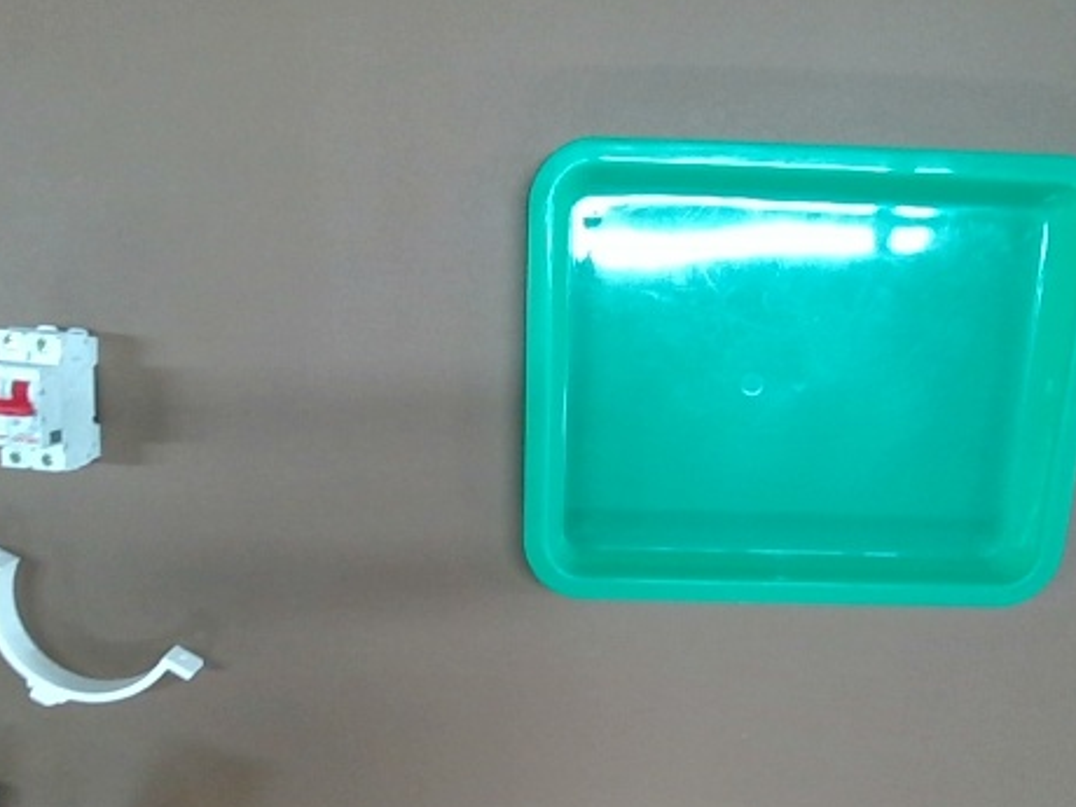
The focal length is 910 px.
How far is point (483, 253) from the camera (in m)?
0.527
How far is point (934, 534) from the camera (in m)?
0.576
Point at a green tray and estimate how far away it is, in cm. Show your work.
Position in the image: (810, 361)
Opposite edges: (813, 603), (824, 149)
Apparent size = sqrt((824 - 813)**2 + (603 - 149)**2) = 454 px
Real size ~ 26.2 cm
Distance = focal length * real size / apparent size = 910 * 26.2 / 454 = 52.5 cm
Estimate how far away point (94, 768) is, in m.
0.608
